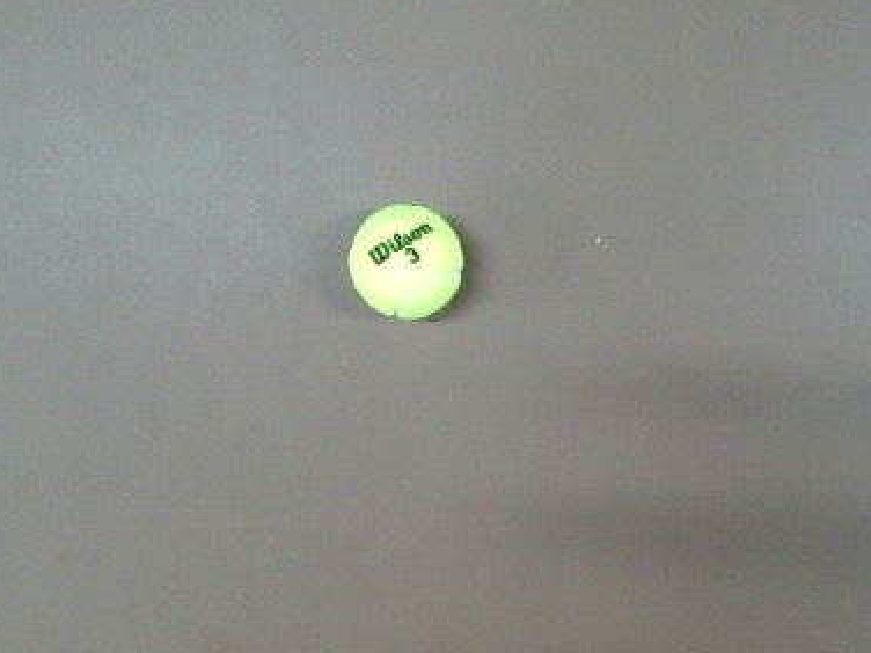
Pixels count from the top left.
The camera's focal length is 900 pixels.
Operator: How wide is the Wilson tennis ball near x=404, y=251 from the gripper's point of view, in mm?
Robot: 66 mm
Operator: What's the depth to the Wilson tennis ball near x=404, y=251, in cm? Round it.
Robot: 52 cm
